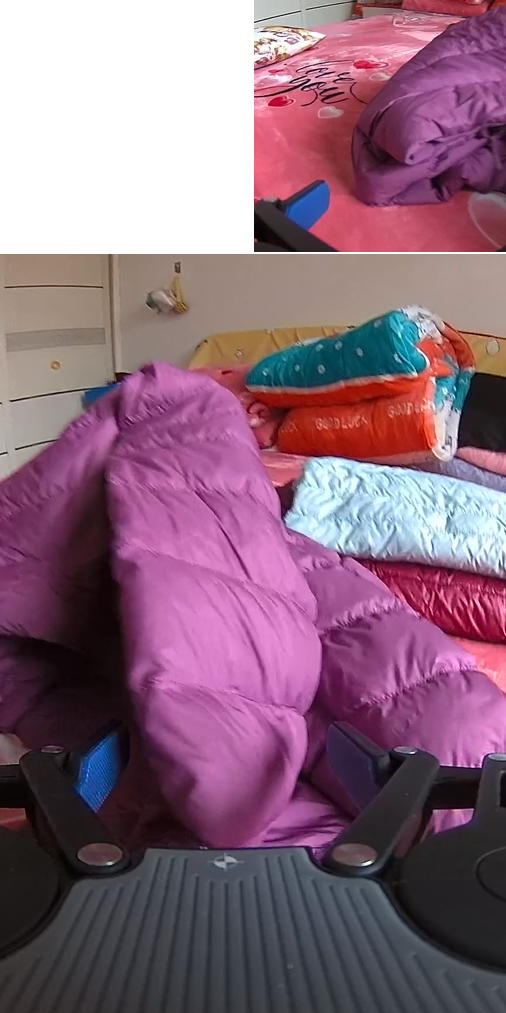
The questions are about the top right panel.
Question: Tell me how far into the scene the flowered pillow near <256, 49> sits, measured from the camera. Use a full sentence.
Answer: The depth of the flowered pillow near <256, 49> is 64.4 cm.

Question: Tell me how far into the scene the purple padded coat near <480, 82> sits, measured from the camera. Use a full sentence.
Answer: The depth of the purple padded coat near <480, 82> is 24.8 cm.

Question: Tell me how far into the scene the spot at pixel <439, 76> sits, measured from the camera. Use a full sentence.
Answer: The depth of the spot at pixel <439, 76> is 25.6 cm.

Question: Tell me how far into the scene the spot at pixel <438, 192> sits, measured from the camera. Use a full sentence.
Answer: The depth of the spot at pixel <438, 192> is 27.2 cm.

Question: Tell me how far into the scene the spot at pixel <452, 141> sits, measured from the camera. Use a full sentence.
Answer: The depth of the spot at pixel <452, 141> is 24.0 cm.

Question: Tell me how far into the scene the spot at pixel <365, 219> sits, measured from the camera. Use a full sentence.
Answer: The depth of the spot at pixel <365, 219> is 25.9 cm.

